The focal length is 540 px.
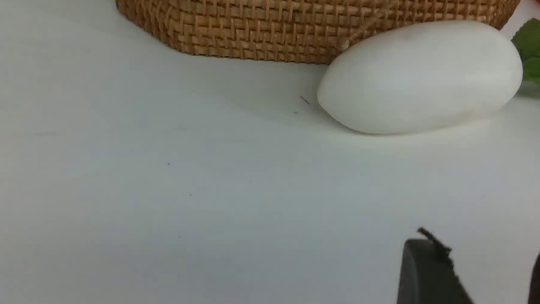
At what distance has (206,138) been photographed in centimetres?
28.3

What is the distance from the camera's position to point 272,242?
245 mm

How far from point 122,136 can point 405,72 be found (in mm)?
147

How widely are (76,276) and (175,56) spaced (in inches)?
6.00

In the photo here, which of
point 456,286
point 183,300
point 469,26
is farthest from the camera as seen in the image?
point 469,26

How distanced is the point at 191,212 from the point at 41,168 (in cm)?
7.0

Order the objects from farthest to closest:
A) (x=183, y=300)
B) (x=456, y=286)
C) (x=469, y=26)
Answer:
1. (x=469, y=26)
2. (x=183, y=300)
3. (x=456, y=286)

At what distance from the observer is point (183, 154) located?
0.890ft

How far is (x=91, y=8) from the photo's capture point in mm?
340

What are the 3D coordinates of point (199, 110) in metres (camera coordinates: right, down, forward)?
(-0.038, -0.023, 0.296)

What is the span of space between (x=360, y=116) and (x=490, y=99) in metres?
0.074

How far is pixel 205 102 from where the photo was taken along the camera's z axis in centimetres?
30.1

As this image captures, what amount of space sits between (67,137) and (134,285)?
8.7cm

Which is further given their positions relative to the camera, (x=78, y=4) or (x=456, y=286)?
(x=78, y=4)

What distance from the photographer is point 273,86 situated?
322mm

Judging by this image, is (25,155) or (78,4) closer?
(25,155)

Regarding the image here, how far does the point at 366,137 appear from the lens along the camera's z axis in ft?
1.014

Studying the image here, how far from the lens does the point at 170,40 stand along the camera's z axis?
0.317m

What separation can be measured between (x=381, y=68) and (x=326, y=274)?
4.29 inches

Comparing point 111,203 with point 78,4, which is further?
point 78,4

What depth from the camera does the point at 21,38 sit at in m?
0.307

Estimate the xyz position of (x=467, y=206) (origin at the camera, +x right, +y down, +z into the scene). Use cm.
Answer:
(10.4, 2.9, 28.7)

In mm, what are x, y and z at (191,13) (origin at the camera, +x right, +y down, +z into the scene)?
(-43, -76, 300)
